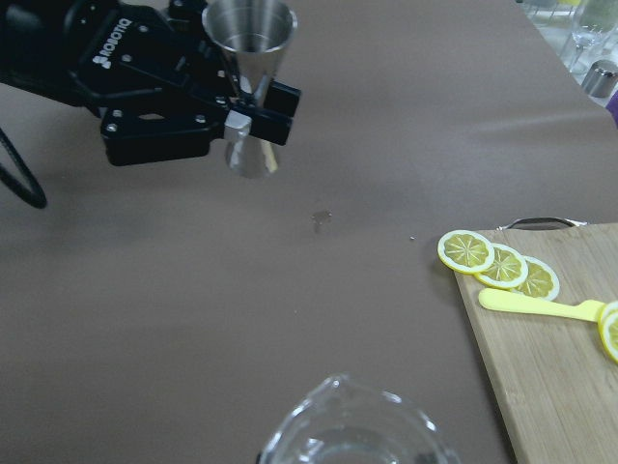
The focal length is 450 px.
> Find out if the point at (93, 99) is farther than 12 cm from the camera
Yes
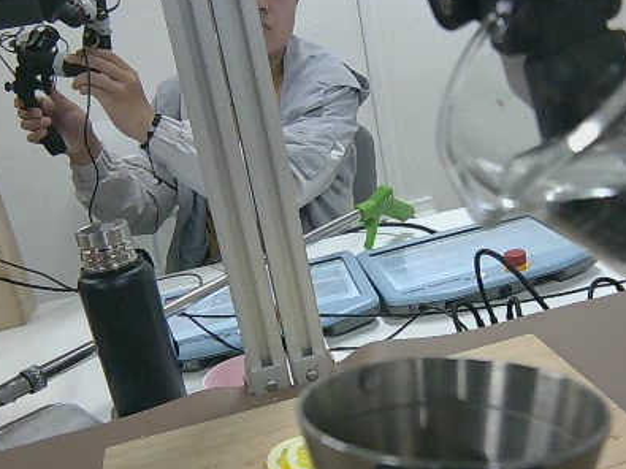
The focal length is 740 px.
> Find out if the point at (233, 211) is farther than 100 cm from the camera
No
